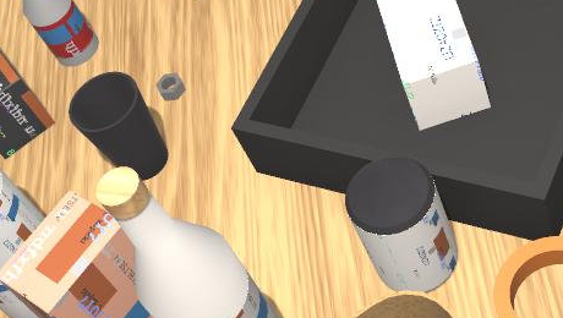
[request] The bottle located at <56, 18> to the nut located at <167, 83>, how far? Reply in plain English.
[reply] It's about 13.8 cm.
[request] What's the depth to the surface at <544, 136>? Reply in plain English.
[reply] 100.1 cm, roughly.
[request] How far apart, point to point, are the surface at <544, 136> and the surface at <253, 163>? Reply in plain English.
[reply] That's roughly 27.4 cm.
